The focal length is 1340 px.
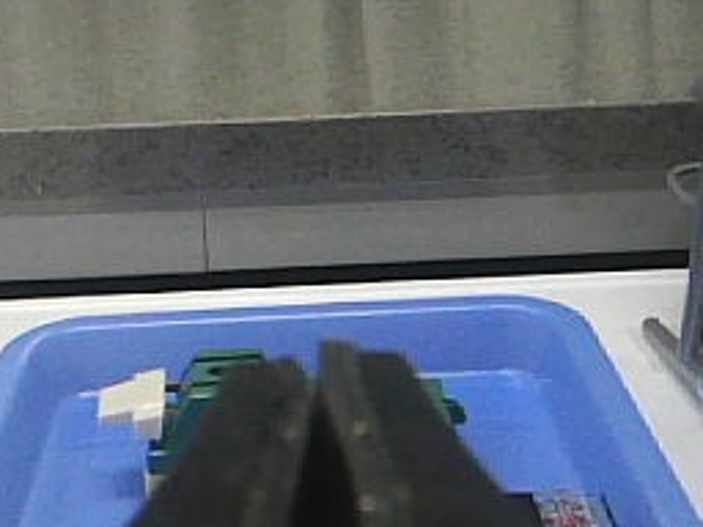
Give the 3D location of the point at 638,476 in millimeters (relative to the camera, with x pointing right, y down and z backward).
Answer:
(101, 74, -488)

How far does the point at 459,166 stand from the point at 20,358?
0.257m

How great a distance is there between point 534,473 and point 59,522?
0.186m

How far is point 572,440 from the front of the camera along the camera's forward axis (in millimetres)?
556

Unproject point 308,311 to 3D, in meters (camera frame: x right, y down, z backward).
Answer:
(-0.020, 0.022, -0.629)

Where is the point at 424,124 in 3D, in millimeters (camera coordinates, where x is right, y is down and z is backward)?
(38, -73, -708)

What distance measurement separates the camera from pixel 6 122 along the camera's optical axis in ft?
2.341

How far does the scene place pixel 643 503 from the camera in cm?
47.8

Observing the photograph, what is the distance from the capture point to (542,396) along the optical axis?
60.1cm

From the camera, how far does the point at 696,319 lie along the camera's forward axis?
1.961 ft

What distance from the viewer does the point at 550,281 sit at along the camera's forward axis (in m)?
0.732

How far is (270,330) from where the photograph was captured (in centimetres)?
62.4

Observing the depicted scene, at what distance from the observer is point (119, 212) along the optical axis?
724 millimetres

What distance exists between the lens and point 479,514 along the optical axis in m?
0.091
